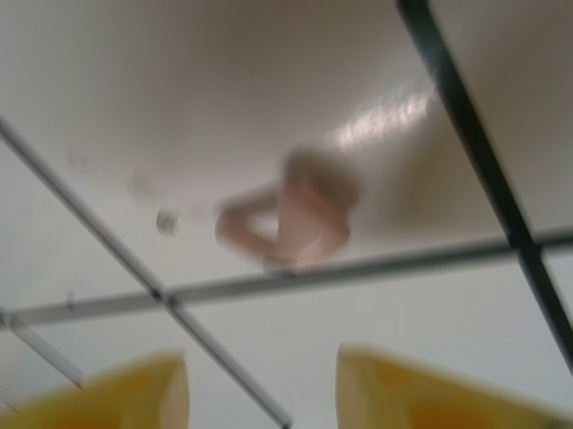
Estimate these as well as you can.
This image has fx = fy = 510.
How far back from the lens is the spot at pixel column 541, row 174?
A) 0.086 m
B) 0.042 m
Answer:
A
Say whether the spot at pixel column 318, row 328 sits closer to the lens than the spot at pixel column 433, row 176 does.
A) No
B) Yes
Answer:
A
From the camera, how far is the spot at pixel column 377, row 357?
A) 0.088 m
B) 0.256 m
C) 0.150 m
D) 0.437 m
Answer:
A
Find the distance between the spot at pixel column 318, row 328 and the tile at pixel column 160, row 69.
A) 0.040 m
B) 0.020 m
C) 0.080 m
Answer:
C
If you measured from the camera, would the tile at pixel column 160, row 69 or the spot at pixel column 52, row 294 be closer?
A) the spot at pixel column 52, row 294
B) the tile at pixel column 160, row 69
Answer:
B
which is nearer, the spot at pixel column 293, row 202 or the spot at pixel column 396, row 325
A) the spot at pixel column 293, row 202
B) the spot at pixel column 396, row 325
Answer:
A
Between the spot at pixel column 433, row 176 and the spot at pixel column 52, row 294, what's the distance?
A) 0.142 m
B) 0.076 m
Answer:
A
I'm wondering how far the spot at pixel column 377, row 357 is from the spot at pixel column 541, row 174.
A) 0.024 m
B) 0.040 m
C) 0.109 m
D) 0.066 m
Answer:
B
